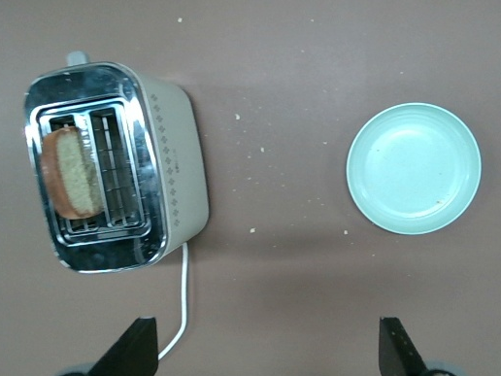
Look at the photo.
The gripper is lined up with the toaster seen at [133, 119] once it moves 6.8 inches left and 4.4 inches up.
